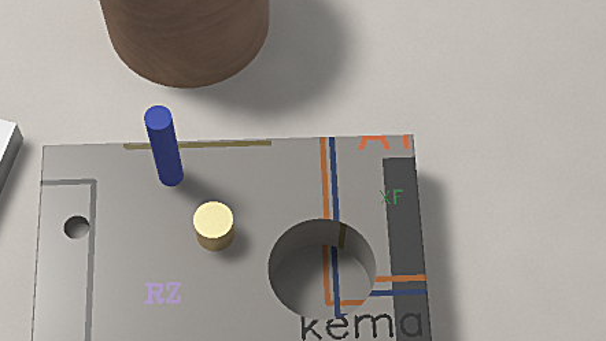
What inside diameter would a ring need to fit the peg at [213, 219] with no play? 0.4 in
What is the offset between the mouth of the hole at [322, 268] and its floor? 0.7 in
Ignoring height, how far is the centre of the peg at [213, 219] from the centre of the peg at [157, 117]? 0.8 in
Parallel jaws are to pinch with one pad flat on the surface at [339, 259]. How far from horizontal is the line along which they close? 90 deg
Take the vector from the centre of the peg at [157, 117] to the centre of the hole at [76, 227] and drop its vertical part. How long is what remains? 1.1 in
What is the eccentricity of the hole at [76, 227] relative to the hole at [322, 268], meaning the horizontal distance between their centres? 2.5 in
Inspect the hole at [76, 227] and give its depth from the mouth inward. 0.2 in
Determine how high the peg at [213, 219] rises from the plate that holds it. 0.4 in
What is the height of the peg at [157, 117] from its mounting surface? 1.2 in
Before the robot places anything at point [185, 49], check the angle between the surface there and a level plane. 90 deg
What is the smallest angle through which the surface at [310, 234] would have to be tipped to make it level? 90 deg
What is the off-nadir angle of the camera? 26 deg
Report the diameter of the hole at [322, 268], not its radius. 1.1 in
